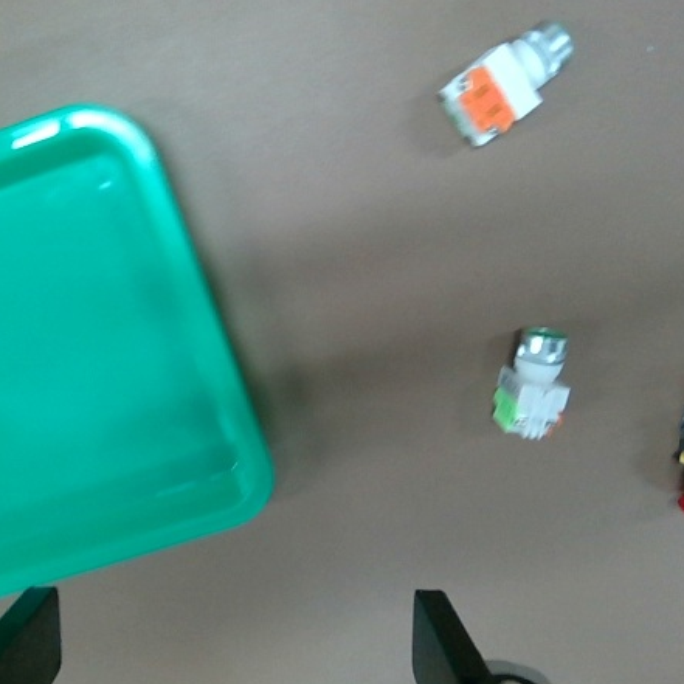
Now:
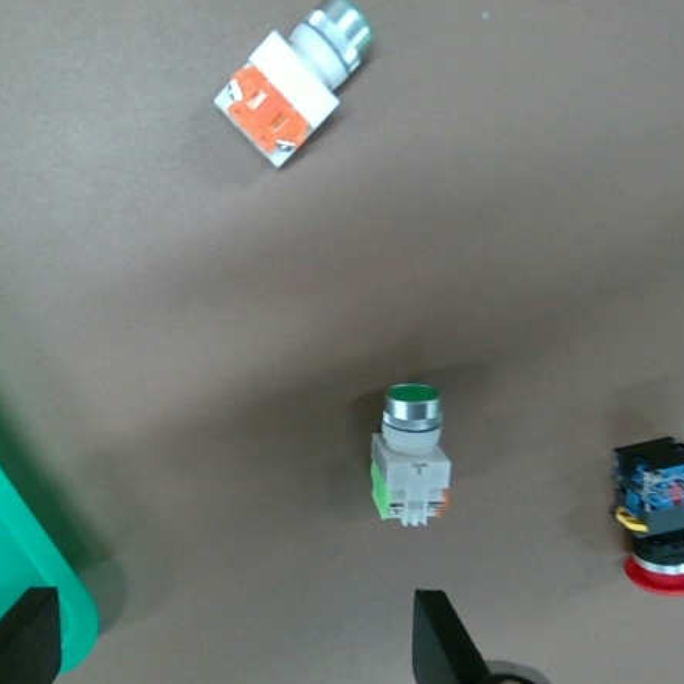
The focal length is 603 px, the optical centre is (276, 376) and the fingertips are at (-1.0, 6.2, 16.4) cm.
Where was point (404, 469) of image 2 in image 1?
[534, 392]
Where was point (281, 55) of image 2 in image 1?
[506, 61]
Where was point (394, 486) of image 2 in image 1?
[524, 404]
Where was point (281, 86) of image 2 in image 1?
[503, 85]
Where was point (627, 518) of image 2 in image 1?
out of view
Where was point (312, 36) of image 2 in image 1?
[528, 49]
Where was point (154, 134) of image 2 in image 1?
[386, 108]
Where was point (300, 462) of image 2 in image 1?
[441, 383]
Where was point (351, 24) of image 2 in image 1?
[561, 43]
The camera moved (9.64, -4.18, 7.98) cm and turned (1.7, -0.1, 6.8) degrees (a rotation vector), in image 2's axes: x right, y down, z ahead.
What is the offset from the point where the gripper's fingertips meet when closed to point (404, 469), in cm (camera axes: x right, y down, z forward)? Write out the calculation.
Match in image 1: (534, 392)
Lens distortion: small
With the camera's turn undone = (534, 392) rotated by (-1.7, 0.1, -6.8) degrees = (537, 379)
Parallax in x = 537 - 404 = 133 px
Pixels from centre = 537 - 276 = 261 px
Depth = (focal length * move right - pixels from centre * move ahead) / parallax = (603 * 9.64 - 261 * 7.98) / 133 = (5812.92 - 2082.78) / 133 = 3730.14 / 133 = 28.0 cm
Right of the camera = (x - centre x) * depth / focal length = (404 - 276) * 28.0 / 603 = 5.9 cm
Down from the camera = (y - centre y) * depth / focal length = (469 - 376) * 28.0 / 603 = 4.3 cm
From the fingertips = (right, down, depth) - fingertips = (5.9, 4.3, 28.0) - (-1.0, 6.2, 16.4) = (6.9, -1.9, 11.6) cm
If I closed now, would that point be between the fingertips? no
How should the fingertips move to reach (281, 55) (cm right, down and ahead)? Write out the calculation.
Match in image 1: (506, 61)
Lens distortion: small
With the camera's turn undone = (506, 61) rotated by (-1.7, 0.1, -6.8) degrees = (466, 59)
Parallax in x = 466 - 281 = 185 px
Pixels from centre = 466 - 276 = 190 px
Depth = (focal length * move right - pixels from centre * move ahead) / parallax = (603 * 9.64 - 190 * 7.98) / 185 = (5812.92 - 1516.2) / 185 = 4296.72 / 185 = 23.2 cm
Right of the camera = (x - centre x) * depth / focal length = (281 - 276) * 23.2 / 603 = 0.2 cm
Down from the camera = (y - centre y) * depth / focal length = (55 - 376) * 23.2 / 603 = -12.4 cm
From the fingertips = (right, down, depth) - fingertips = (0.2, -12.4, 23.2) - (-1.0, 6.2, 16.4) = (1.2, -18.6, 6.8) cm
If I closed now, would that point be between the fingertips? no
